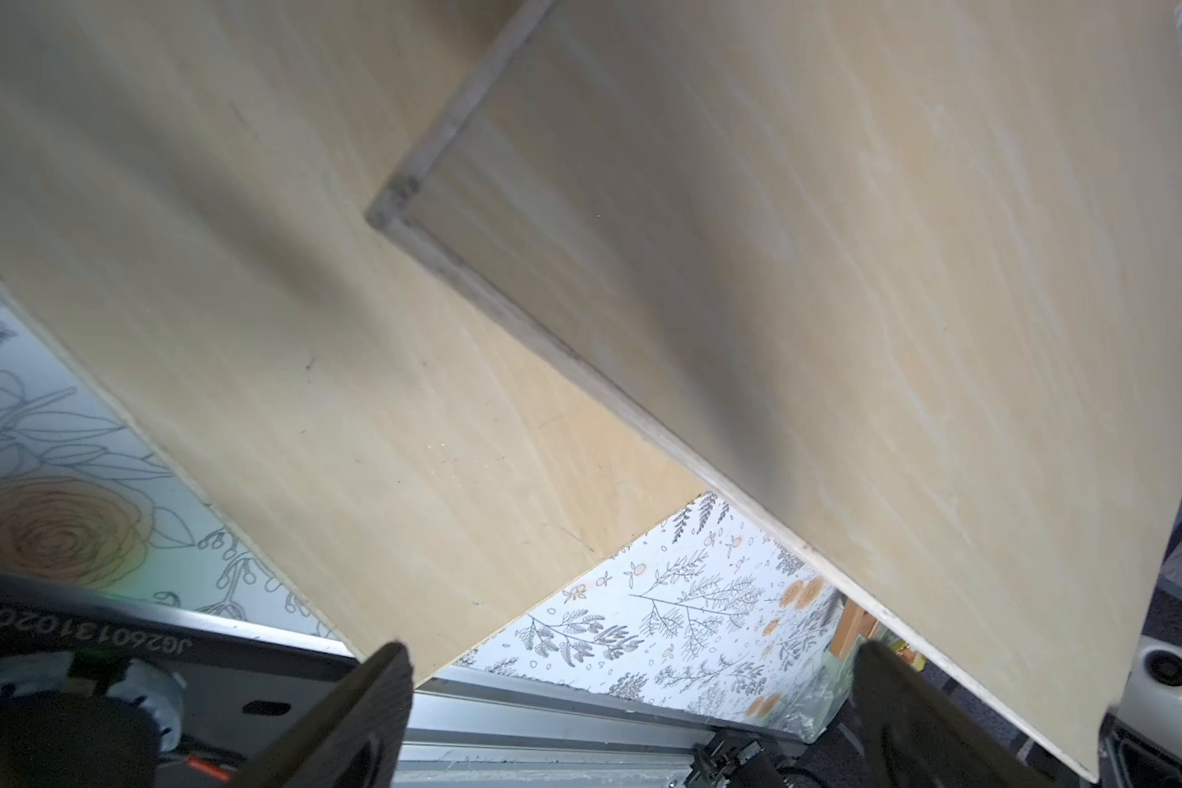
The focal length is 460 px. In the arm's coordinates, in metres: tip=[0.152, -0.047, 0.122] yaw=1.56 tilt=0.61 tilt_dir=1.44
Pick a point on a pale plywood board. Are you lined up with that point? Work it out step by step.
Pale plywood board: at (839, 229)
Going straight down, the gripper lands at: (473, 430)
Offset right in the picture ≈ 0.068 m
Offset up in the picture ≈ 0.071 m
Picture right, in the arm's axes = (cos(yaw), sin(yaw)) = (cos(1.56), sin(1.56)) = (0.011, 1.000)
Picture up, in the arm's axes = (-sin(yaw), cos(yaw)) = (-1.000, 0.011)
Move = offset right × picture right + offset up × picture up = 0.068 × (0.011, 1.000) + 0.071 × (-1.000, 0.011) = (-0.070, 0.069) m
New position = tip + move = (0.152, -0.047) + (-0.070, 0.069) = (0.082, 0.022) m
Distance to move = √((-0.070)² + 0.069²) = 0.098 m
Lined up (within 0.02 m)? 0.098 ≥ 0.02, so no
